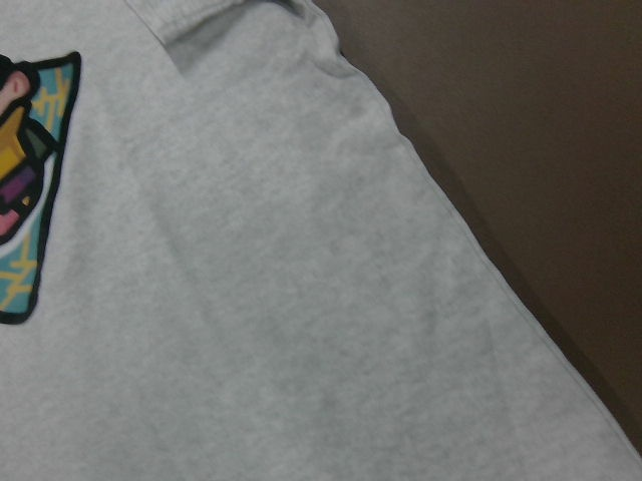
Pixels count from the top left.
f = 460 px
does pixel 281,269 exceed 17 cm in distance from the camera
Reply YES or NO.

YES

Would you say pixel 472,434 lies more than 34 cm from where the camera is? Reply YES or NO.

NO

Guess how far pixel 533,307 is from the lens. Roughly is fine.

22 cm

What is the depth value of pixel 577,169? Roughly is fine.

22 cm

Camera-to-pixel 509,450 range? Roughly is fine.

21 cm

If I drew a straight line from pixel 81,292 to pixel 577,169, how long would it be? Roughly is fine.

27 cm

